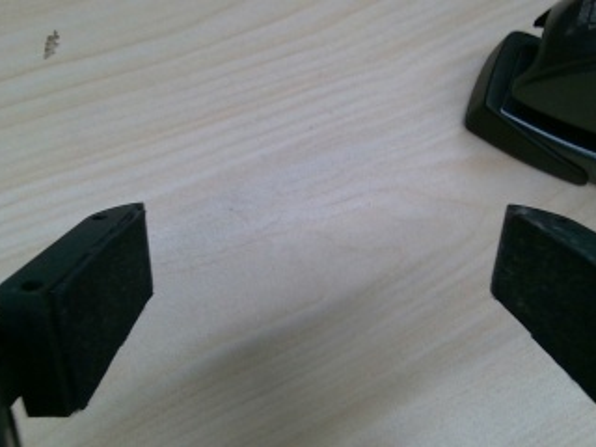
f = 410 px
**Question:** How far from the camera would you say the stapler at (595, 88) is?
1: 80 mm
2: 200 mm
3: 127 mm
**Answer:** 3: 127 mm

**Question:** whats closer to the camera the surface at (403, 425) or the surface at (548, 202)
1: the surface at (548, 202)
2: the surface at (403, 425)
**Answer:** 2: the surface at (403, 425)

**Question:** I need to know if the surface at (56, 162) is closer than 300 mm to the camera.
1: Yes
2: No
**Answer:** 1: Yes

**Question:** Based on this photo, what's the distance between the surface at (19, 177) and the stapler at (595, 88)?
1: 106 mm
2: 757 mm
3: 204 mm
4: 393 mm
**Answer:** 3: 204 mm

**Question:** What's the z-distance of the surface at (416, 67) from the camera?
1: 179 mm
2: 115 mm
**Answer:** 1: 179 mm

